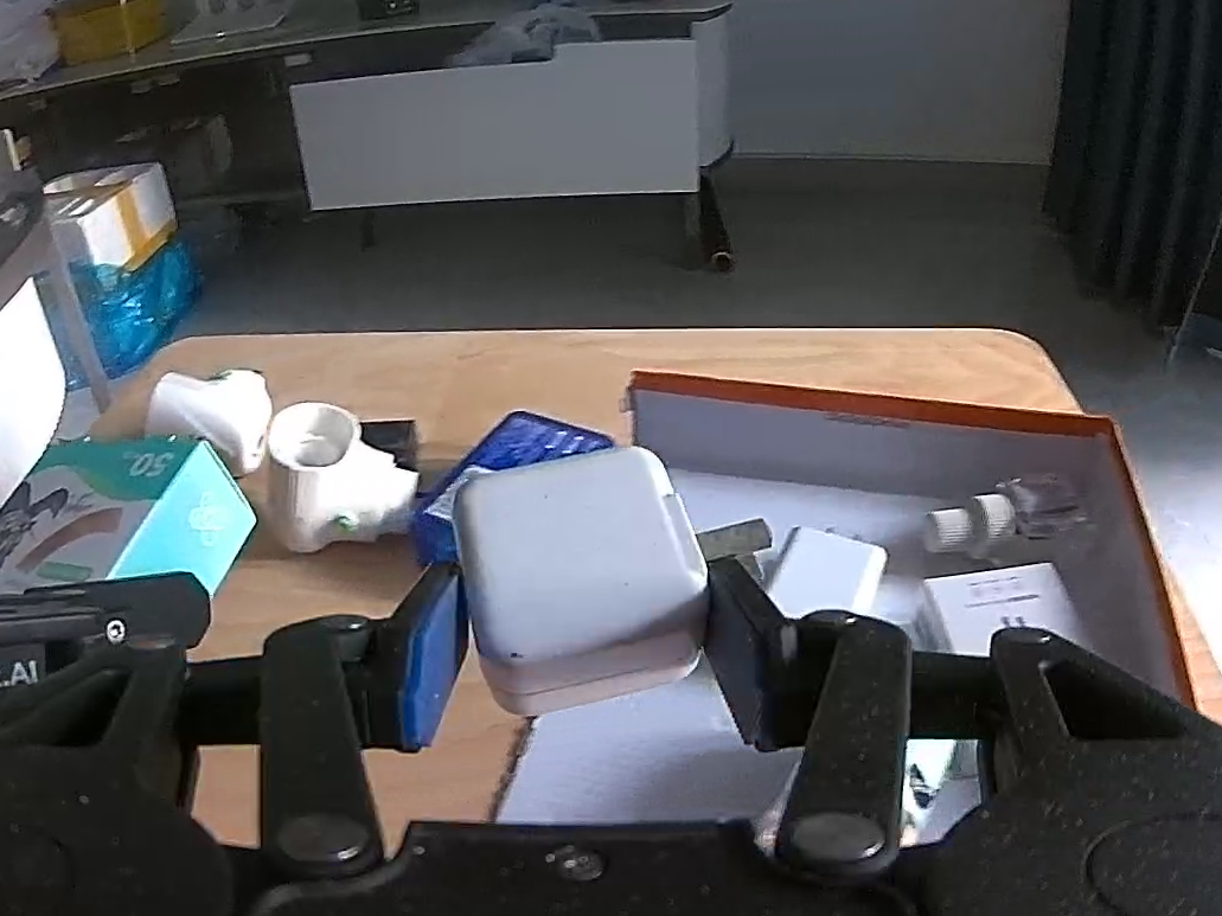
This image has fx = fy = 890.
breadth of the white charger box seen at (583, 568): 3.5 cm
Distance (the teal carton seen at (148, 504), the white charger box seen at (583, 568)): 11.9 cm
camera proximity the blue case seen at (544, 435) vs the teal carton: the teal carton
